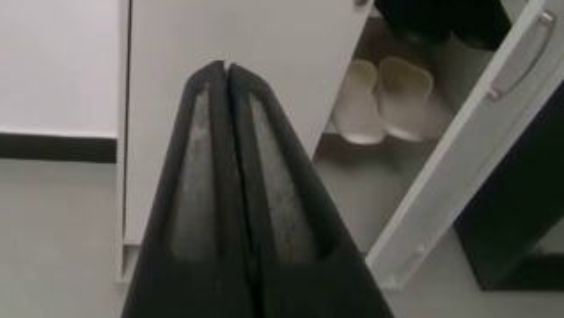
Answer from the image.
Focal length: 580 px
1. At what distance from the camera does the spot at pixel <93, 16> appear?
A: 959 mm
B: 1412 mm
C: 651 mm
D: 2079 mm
A
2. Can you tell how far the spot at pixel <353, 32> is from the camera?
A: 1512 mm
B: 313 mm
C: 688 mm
C
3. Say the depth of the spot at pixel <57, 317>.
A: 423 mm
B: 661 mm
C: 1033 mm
C
